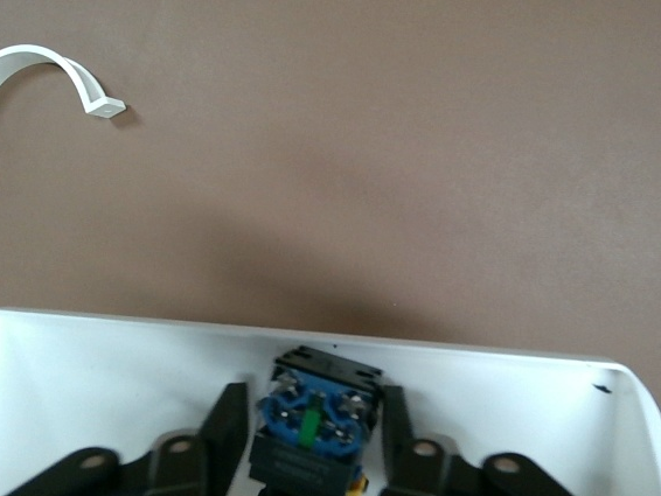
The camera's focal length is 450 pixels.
Of the two, the point at [308, 224] and the point at [15, 91], the farther is the point at [15, 91].
Of the point at [445, 245] and the button at [314, 412], the one farther from the camera is the point at [445, 245].
The range from the camera to the point at [447, 433] is 6.4 inches.
In this image, the depth of the point at [361, 216] is roughly 14.8 inches.
